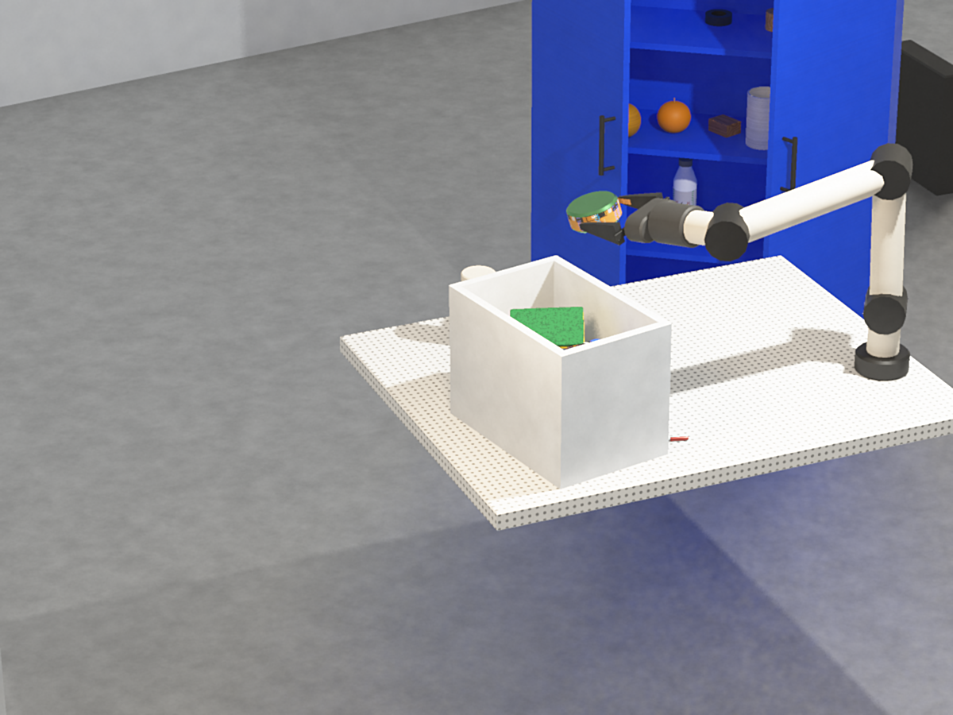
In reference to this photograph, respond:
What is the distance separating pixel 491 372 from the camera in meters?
4.29

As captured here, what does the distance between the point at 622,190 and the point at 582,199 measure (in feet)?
3.85

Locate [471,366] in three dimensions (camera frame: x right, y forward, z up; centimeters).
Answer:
(-0.8, 433.6, -1.4)

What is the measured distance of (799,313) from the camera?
4753 millimetres

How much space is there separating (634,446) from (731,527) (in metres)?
1.27

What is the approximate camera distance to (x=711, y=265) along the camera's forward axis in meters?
6.29

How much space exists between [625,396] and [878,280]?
0.52 m

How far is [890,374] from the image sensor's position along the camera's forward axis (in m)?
4.51

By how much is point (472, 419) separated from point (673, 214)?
0.44 metres

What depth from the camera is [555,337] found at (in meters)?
4.28

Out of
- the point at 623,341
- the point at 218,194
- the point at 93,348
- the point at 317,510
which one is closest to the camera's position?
the point at 623,341

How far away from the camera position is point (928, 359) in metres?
6.14

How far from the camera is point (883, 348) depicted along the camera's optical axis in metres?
4.51

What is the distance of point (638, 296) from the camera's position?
4.82 meters

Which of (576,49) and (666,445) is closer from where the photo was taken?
(666,445)

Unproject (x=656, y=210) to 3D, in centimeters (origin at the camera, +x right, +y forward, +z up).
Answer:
(28.0, 440.1, 22.9)

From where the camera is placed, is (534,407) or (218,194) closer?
(534,407)

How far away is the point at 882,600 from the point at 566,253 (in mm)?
1145

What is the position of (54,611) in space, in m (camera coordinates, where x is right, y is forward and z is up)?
(-0.777, 5.213, -0.467)

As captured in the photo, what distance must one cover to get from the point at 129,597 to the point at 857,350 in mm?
1514

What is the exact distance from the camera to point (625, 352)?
4174 millimetres

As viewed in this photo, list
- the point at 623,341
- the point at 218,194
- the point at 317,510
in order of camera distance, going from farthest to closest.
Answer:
the point at 218,194, the point at 317,510, the point at 623,341

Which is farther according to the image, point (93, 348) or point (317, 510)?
point (93, 348)
